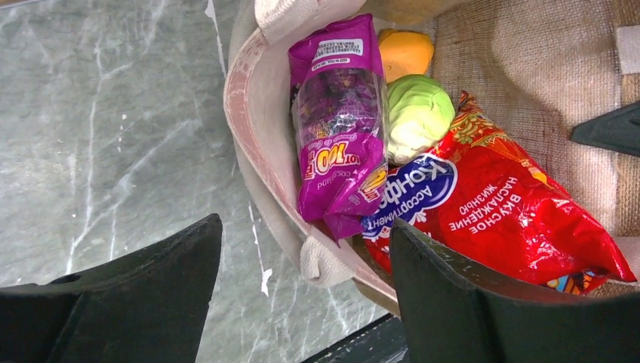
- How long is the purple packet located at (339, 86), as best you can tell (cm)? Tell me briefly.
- Maybe 17.9 cm.
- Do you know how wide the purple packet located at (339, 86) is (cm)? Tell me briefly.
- I'd say 6.5 cm.
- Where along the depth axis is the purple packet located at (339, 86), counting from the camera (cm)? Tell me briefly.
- 22.9 cm from the camera.
